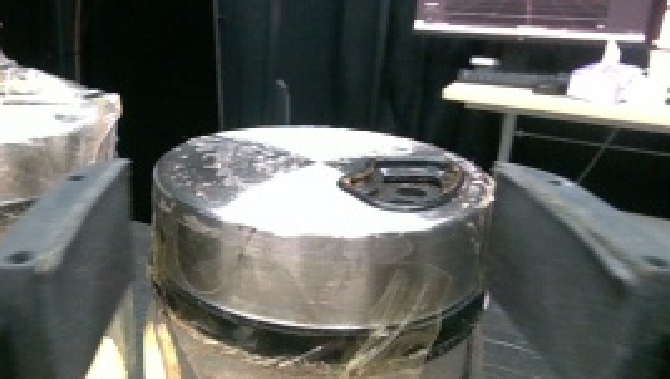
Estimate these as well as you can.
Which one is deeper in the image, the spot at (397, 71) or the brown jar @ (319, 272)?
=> The spot at (397, 71) is further away.
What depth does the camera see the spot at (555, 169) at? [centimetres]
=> Estimated at 174.0 centimetres.
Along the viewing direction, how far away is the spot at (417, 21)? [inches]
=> 65.4 inches.
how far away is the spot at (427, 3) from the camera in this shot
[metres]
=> 1.643 metres, roughly.
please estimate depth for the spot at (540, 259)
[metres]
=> The depth is 0.085 metres.
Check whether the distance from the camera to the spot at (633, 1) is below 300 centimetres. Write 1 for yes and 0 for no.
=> 1
